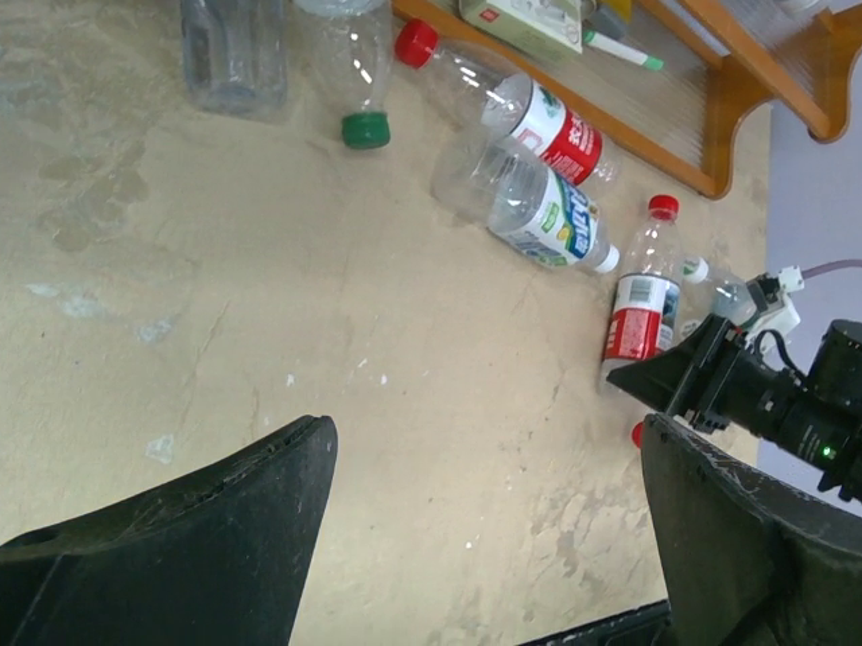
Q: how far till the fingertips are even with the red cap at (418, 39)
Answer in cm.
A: 35.3 centimetres
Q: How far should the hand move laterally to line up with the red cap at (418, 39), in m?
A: left: 0.063 metres
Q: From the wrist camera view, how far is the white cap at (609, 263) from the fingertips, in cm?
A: 42.8 centimetres
